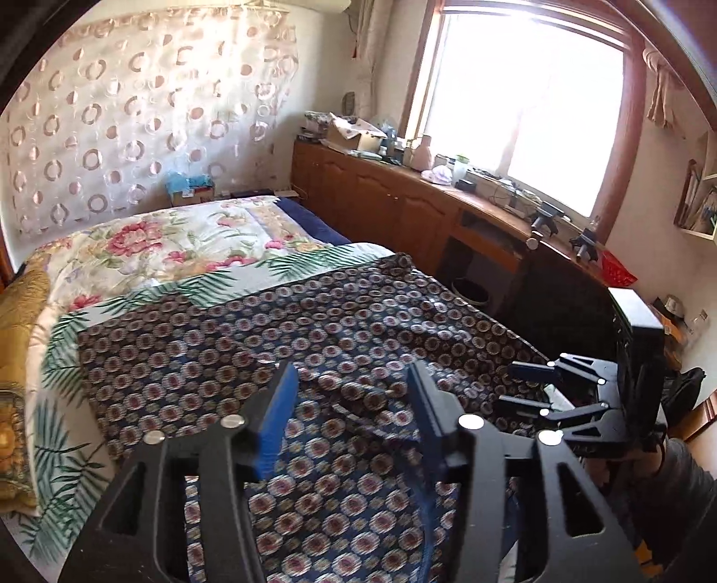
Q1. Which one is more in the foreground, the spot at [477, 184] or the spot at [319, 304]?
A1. the spot at [319, 304]

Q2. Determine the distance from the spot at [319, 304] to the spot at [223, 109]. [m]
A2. roughly 1.87 meters

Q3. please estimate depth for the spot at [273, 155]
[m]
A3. roughly 1.84 meters

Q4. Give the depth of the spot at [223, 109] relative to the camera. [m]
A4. roughly 1.38 meters

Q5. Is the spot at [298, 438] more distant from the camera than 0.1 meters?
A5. yep

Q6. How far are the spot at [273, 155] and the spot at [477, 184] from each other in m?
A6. roughly 1.46 meters

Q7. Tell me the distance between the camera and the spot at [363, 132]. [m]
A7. roughly 1.50 meters

